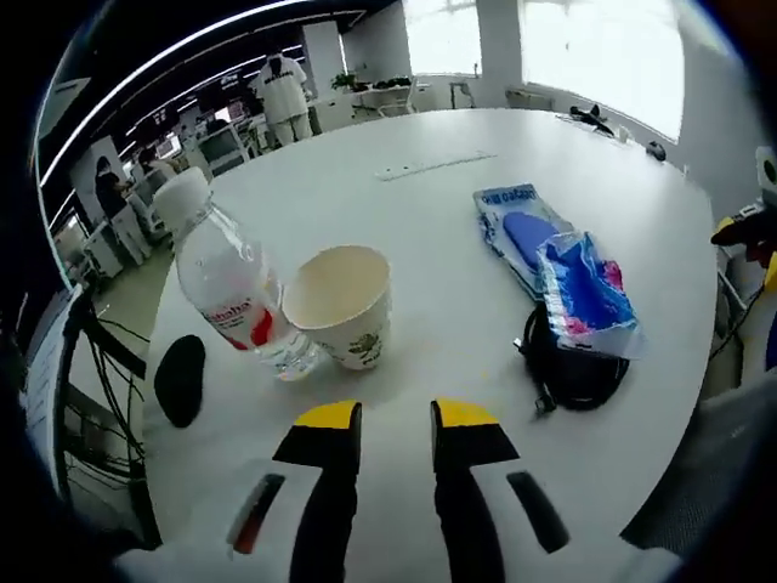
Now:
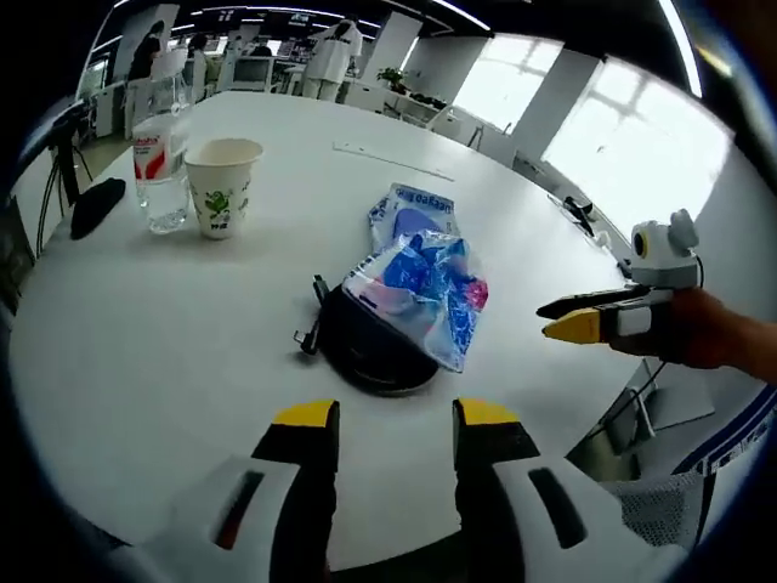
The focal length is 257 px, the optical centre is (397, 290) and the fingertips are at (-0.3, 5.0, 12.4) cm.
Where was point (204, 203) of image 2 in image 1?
[348, 351]
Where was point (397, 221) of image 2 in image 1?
[510, 233]
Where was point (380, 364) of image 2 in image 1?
[587, 383]
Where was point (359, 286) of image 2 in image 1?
[564, 333]
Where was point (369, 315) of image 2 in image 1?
[591, 355]
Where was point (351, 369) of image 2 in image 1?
[570, 399]
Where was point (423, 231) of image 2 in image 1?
[549, 239]
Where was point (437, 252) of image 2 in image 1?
[580, 256]
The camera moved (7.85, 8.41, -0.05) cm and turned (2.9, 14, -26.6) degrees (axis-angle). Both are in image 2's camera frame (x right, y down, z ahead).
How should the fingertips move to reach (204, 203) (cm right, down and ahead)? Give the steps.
Match in image 1: (348, 351)
Lens distortion: too large to triangulate
Estimated depth: about 16.0 cm
Right of the camera: about -16.0 cm
Down from the camera: about -7.2 cm
From the fingertips = (right, down, depth) - fingertips = (-16.0, -7.2, 16.0) - (-0.3, 5.0, 12.4) = (-15.7, -12.2, 3.6) cm
If I closed now, would that point be between the fingertips? no
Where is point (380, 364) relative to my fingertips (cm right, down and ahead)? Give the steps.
Match in image 1: (587, 383)
Lens distortion: too large to triangulate
Estimated depth: about 17.2 cm
Right of the camera: about -1.1 cm
Down from the camera: about 5.2 cm
From the fingertips = (right, down, depth) - fingertips = (-1.1, 5.2, 17.2) - (-0.3, 5.0, 12.4) = (-0.8, 0.2, 4.8) cm
If I closed now, would that point be between the fingertips? no
